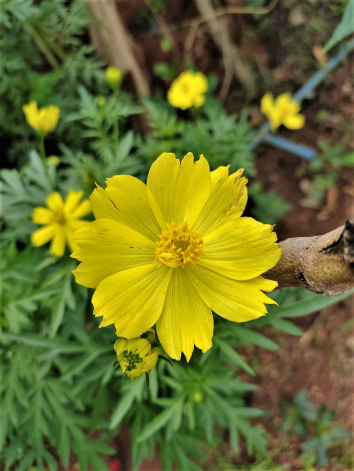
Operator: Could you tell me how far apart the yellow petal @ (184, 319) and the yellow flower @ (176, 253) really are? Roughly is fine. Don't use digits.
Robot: Two centimetres
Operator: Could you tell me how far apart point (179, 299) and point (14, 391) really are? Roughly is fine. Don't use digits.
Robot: Nine centimetres
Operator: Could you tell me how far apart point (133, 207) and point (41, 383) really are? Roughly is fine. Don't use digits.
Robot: Ten centimetres
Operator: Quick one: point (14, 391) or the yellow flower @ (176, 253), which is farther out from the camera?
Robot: Point (14, 391)
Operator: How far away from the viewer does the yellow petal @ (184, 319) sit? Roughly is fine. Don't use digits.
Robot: Sixteen centimetres
